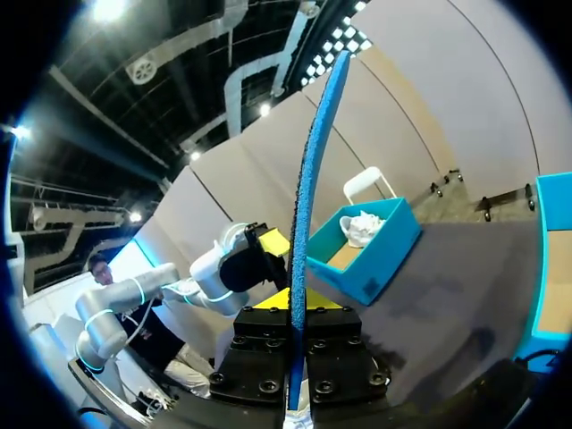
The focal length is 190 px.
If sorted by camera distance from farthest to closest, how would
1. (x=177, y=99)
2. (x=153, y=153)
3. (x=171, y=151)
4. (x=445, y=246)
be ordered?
1. (x=171, y=151)
2. (x=153, y=153)
3. (x=177, y=99)
4. (x=445, y=246)

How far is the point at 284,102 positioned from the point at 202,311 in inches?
98.28

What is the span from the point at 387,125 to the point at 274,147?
4.156 feet

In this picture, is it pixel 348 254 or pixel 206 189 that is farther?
pixel 206 189

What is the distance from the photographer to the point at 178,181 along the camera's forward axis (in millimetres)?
1540

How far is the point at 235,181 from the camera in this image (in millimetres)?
1700

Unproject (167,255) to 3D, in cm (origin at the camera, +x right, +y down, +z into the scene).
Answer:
(-145.0, 39.2, 169.2)

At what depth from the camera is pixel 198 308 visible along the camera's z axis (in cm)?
174.0

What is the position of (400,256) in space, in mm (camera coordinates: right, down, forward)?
(296, 108, 483)

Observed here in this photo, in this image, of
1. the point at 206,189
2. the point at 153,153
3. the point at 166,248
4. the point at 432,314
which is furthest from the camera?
the point at 153,153

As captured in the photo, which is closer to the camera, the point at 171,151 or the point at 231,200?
the point at 231,200

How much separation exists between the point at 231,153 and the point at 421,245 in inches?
70.18

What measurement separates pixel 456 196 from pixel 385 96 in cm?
135.1

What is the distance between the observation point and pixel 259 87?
436.8 centimetres

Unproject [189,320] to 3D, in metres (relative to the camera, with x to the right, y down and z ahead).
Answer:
(-1.287, 1.182, 1.705)

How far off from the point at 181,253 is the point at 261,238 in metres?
2.012

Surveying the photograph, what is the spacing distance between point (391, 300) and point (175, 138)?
5.950 meters

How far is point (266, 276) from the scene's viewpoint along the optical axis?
1.023 feet

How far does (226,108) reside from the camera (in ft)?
14.336

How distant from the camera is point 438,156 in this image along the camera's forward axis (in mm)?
1726

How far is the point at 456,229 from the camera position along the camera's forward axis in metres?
0.402

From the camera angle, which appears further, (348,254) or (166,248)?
(166,248)

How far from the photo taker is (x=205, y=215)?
1621 mm
